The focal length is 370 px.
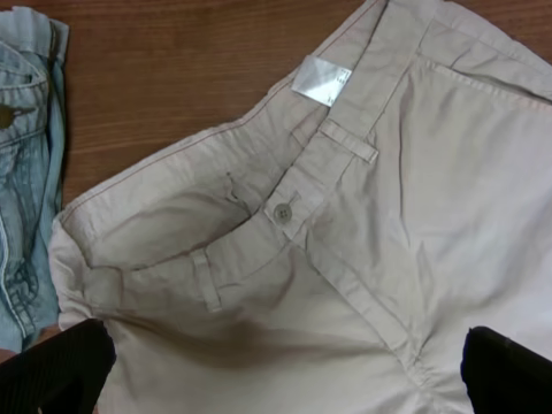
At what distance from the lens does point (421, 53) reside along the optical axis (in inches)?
12.97

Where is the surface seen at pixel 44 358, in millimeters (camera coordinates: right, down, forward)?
(-45, 29, 73)

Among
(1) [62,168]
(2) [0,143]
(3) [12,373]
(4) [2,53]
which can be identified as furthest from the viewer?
(1) [62,168]

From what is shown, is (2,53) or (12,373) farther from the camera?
(2,53)

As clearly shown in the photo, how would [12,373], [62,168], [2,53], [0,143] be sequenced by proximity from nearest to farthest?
[12,373], [0,143], [2,53], [62,168]

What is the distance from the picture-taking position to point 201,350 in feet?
1.115

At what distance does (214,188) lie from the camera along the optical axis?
0.341m

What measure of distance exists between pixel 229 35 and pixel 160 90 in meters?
0.080

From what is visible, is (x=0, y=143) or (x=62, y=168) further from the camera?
(x=62, y=168)

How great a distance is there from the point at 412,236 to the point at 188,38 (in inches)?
10.67

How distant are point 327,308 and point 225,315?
9.2 cm

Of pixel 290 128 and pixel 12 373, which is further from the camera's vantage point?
pixel 290 128

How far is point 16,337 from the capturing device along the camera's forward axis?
310 mm

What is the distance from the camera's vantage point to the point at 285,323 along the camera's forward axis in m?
0.337

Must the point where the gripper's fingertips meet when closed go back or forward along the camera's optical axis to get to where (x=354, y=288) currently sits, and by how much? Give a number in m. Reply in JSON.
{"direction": "forward", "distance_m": 0.238}

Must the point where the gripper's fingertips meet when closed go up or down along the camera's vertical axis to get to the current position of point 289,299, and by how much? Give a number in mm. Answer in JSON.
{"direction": "down", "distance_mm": 50}

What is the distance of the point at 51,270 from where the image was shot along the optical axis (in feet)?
1.027

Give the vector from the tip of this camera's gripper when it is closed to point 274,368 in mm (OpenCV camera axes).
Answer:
(-4, 112, 242)

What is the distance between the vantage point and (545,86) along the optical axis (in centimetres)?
32.3

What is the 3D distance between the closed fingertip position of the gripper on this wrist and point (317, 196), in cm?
24.7

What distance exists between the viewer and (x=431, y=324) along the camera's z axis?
1.079ft

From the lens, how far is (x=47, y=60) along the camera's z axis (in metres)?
0.324

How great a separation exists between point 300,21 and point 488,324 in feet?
1.052

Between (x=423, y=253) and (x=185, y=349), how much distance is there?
0.231 m

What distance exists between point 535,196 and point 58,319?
1.443 ft

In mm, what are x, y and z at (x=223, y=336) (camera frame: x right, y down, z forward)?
(-47, 117, 340)

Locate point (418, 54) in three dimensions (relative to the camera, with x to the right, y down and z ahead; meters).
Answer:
(0.127, -0.137, 0.330)
